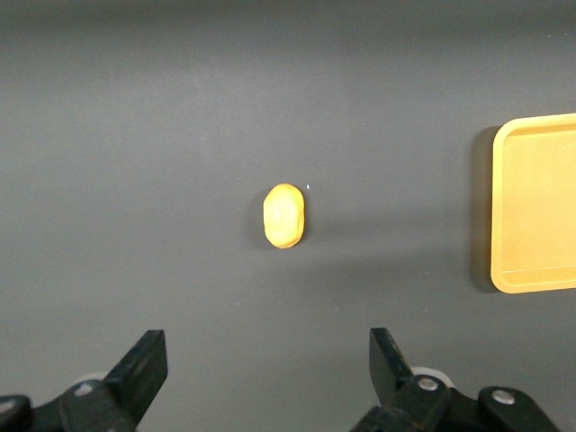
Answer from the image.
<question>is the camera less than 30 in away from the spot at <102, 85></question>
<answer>Yes.</answer>
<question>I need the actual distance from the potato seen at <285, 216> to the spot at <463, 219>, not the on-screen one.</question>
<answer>Approx. 11.1 in.</answer>
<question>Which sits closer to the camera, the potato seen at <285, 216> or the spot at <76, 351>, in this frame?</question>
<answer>The potato seen at <285, 216>.</answer>
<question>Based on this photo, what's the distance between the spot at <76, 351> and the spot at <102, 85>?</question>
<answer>Approx. 16.9 in.</answer>
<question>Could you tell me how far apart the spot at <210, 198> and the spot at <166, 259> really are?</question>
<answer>Approx. 4.8 in.</answer>
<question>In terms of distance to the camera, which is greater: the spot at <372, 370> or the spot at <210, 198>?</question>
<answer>The spot at <210, 198>.</answer>
